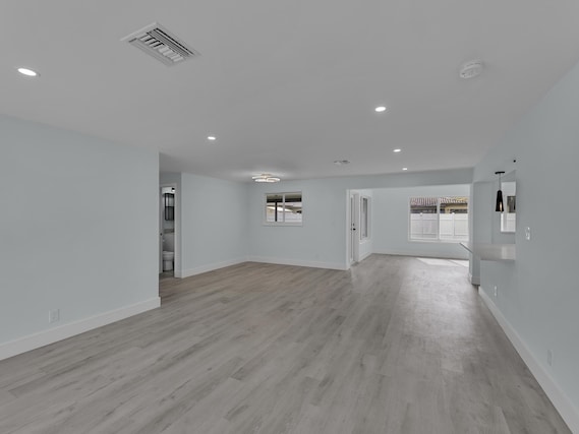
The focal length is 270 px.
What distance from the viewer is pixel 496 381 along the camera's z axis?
2.23 m

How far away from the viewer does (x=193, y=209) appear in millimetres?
6388

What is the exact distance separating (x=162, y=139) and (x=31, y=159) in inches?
51.8

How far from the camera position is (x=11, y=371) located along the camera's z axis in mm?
2443

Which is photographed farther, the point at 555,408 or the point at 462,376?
the point at 462,376

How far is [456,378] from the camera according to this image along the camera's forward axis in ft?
7.47

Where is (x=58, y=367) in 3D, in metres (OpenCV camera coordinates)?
(-2.14, 1.40, 2.51)

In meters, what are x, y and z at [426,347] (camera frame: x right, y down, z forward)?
(1.47, 1.39, 2.83)

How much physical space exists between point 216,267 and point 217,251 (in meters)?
0.42

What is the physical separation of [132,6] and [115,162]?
2861 mm

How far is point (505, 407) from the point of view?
76.2 inches

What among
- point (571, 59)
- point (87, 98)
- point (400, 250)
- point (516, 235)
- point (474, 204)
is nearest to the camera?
point (571, 59)

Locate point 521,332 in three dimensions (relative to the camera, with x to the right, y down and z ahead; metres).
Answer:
(2.33, 1.16, 2.66)

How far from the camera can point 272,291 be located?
4986 millimetres

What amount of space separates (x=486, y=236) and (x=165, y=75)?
224 inches

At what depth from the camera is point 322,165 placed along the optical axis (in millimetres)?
5210

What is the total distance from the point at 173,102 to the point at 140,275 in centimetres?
272

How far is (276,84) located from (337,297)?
3658mm

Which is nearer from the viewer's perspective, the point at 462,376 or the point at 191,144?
the point at 462,376

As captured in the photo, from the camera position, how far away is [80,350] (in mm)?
2835

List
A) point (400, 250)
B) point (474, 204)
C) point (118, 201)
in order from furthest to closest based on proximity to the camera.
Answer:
point (400, 250), point (474, 204), point (118, 201)

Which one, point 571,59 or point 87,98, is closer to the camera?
point 571,59

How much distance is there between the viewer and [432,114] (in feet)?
8.46
